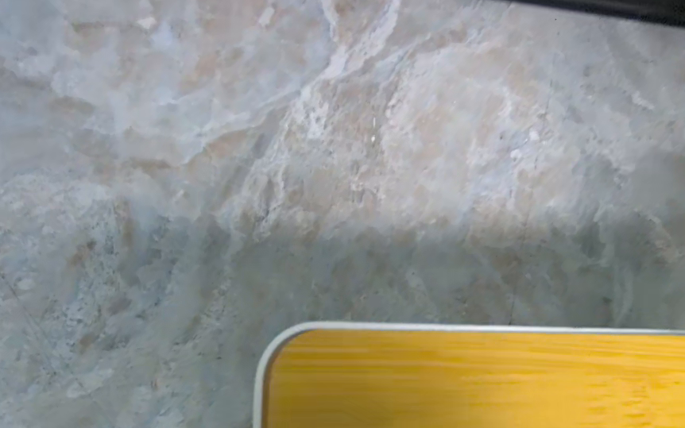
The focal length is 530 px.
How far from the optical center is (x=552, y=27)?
0.988 feet

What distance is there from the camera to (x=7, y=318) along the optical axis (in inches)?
8.57

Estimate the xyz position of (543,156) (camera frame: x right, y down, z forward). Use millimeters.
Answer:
(105, -27, 272)

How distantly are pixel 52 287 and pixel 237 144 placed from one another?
3.62 inches

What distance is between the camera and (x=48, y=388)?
0.688 ft

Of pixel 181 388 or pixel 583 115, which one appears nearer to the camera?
pixel 181 388

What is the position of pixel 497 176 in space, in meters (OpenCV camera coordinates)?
(0.079, -0.016, 0.265)

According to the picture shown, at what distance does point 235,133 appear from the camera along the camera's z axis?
0.256 meters

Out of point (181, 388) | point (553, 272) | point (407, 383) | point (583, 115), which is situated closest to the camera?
point (407, 383)

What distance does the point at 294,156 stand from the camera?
25.5 cm

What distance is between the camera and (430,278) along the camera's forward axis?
0.242 metres

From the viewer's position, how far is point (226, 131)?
256 millimetres

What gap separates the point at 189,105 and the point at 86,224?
0.066 metres

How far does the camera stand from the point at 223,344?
222 mm

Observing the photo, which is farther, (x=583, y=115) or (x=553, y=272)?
(x=583, y=115)

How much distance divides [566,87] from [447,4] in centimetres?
7.6

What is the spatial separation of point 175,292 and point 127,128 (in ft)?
0.235

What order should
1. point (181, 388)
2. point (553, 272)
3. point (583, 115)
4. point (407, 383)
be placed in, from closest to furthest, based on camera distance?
point (407, 383) < point (181, 388) < point (553, 272) < point (583, 115)

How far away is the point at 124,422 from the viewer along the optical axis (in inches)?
8.17

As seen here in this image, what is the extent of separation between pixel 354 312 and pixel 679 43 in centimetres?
24.9

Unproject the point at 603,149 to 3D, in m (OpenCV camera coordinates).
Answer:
(0.141, -0.032, 0.278)

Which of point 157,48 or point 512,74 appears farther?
point 512,74

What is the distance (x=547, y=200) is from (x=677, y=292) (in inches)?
3.23
